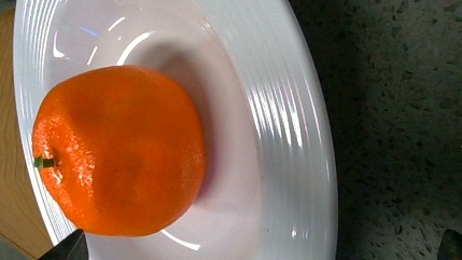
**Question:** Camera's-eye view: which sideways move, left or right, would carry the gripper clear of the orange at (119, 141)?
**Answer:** right

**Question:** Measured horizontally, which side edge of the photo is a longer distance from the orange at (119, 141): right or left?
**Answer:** right

